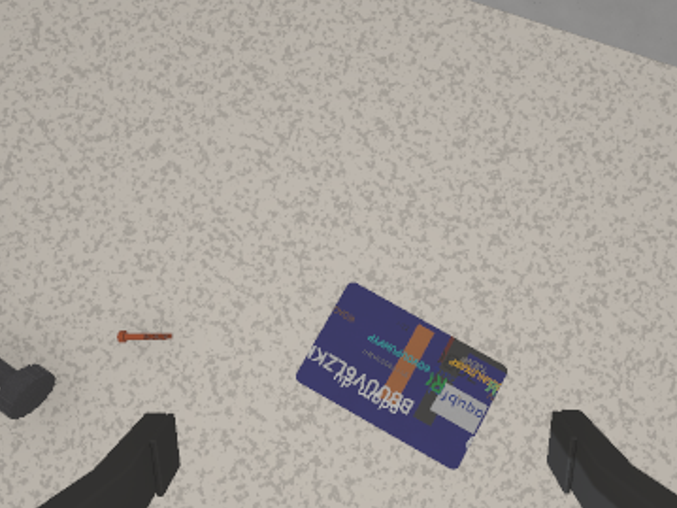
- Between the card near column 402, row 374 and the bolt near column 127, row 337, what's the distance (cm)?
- 12.9 cm
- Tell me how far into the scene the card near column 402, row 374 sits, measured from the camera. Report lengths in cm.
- 24.6 cm
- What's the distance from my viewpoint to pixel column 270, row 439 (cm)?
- 24.3 cm
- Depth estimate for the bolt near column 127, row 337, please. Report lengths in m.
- 0.252 m
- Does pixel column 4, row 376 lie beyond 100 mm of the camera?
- Yes
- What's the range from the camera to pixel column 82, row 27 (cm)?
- 29.4 cm
